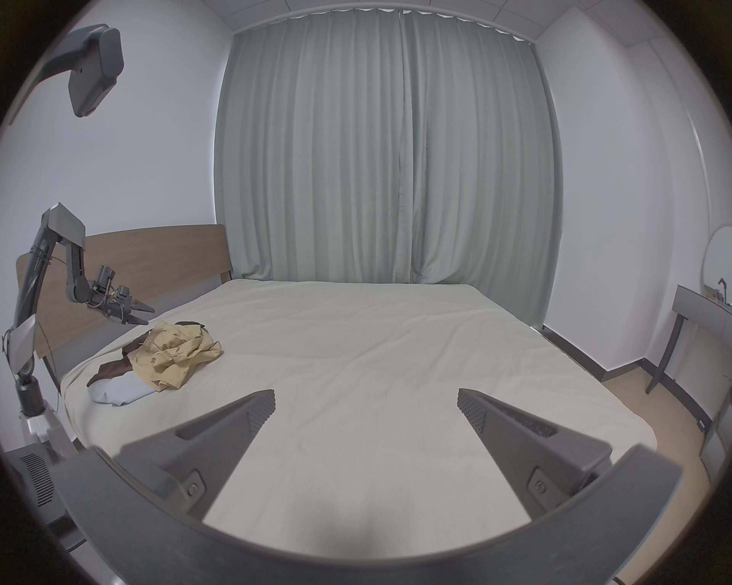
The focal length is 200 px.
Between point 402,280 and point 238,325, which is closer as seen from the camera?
point 238,325

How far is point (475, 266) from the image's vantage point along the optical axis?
1.39 meters

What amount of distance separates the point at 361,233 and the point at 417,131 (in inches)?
32.55

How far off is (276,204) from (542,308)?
92.59 inches

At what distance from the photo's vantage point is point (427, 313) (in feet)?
3.03

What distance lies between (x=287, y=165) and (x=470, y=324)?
5.140ft

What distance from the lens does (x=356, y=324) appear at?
81.2 cm

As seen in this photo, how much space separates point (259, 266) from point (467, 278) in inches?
65.30

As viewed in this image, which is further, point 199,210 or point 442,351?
point 199,210

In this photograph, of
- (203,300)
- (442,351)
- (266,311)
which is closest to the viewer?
(442,351)

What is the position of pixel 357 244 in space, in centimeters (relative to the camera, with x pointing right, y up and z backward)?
(-5.7, 35.3, -140.8)

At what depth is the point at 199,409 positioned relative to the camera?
34.3 centimetres

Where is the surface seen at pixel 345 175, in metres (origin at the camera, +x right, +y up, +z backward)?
(-0.138, 0.830, -1.262)

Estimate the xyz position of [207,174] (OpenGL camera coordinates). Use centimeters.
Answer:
(-126.3, 95.5, -117.3)

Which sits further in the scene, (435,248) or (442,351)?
(435,248)

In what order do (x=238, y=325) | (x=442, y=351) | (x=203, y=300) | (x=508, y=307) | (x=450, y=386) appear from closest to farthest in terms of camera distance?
(x=450, y=386) → (x=442, y=351) → (x=238, y=325) → (x=203, y=300) → (x=508, y=307)

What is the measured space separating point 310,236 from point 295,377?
1.15 meters

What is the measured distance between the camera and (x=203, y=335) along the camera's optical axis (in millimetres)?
593

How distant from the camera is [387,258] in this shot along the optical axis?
4.814ft

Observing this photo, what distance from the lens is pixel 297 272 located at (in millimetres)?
1494

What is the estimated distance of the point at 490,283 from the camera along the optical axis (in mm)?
1423

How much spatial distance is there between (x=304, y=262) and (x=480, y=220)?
136.3cm

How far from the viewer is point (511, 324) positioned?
794 mm
